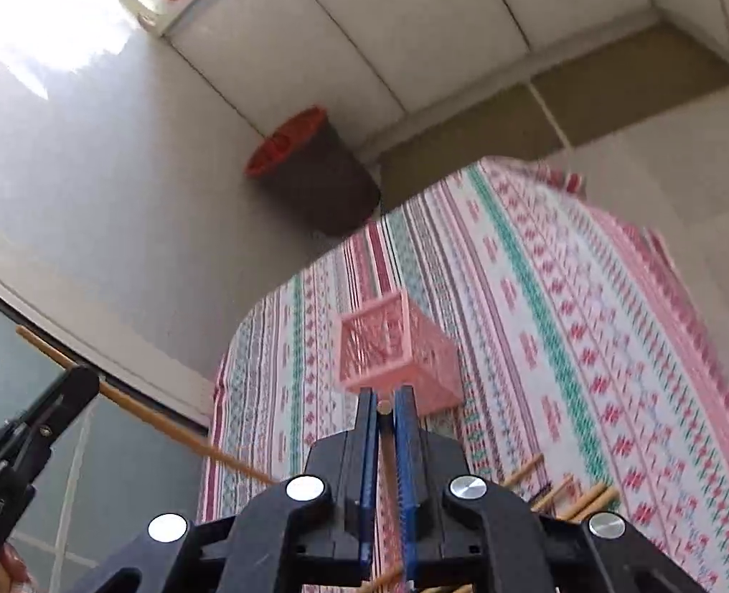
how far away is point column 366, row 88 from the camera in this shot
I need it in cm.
115.4 centimeters
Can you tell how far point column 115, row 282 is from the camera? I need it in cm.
72.2 centimeters
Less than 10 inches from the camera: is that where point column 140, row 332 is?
no
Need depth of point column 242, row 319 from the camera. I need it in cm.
96.9 centimeters
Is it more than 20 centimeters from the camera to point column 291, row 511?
no
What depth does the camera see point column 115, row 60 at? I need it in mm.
843 millimeters
